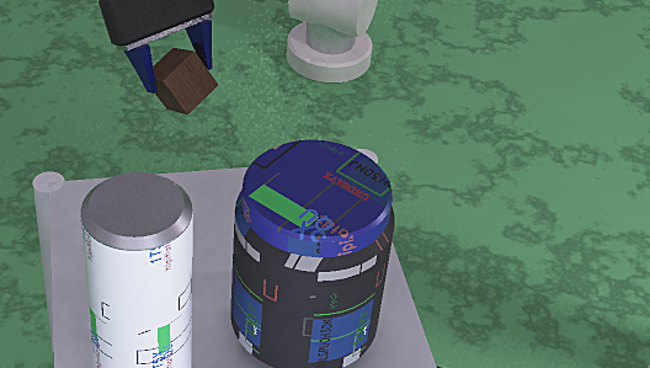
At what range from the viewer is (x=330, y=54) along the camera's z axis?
1604 millimetres

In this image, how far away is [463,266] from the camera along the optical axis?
1360mm

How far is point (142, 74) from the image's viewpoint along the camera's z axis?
1111mm

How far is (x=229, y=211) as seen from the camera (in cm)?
72.3

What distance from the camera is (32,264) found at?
130.3cm

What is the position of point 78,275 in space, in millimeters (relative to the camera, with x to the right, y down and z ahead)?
(-149, 55, 671)

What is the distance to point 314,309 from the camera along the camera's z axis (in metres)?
0.587

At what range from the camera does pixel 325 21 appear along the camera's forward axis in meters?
1.558

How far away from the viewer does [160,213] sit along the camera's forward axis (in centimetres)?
52.4

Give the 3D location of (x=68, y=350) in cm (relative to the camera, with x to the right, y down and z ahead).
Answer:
(-14.5, 9.4, 62.8)

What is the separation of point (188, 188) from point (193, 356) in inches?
5.51

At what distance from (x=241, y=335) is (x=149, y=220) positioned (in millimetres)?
134

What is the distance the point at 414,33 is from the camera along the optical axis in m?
1.722

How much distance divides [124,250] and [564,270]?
0.942 m

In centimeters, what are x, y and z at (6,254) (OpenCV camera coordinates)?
(-37.6, 8.3, 131.1)
